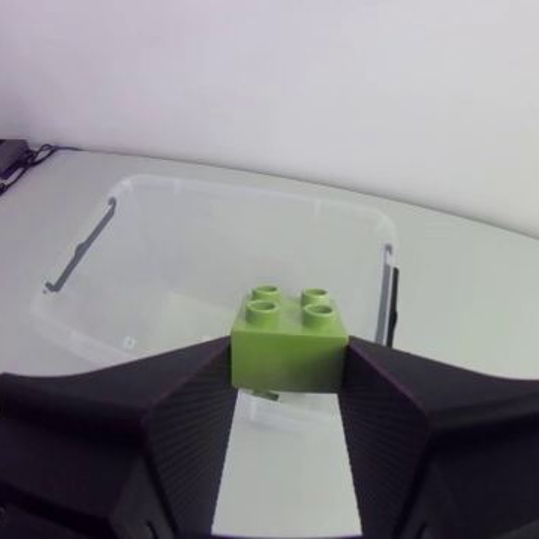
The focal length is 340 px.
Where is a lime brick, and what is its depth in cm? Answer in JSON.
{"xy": [292, 343], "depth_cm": 9.0}
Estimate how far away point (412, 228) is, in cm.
52.8
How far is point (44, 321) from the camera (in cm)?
21.5
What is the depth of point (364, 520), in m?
0.064
